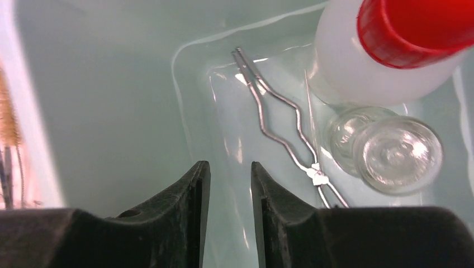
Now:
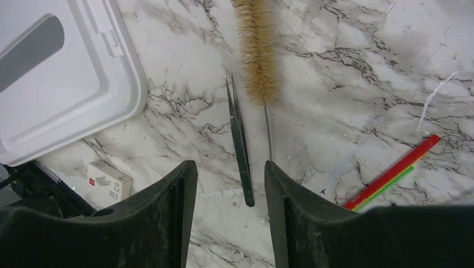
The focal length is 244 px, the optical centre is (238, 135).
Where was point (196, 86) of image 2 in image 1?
out of view
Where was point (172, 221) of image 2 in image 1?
on the gripper
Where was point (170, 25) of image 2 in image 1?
out of view
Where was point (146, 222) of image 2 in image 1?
on the gripper
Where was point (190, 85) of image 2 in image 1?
out of view
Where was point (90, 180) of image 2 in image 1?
out of view
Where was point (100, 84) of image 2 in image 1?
out of view
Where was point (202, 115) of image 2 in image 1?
out of view
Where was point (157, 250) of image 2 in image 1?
on the gripper
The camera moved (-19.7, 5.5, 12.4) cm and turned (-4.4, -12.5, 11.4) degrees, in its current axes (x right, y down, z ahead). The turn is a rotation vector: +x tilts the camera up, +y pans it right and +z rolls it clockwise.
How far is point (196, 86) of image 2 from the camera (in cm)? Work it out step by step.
Same point in image 1: out of view, so can't triangulate
Estimated depth: about 22.0 cm
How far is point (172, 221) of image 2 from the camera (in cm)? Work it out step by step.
Same point in image 1: it moves with the camera, so can't triangulate
Estimated depth: about 9.5 cm
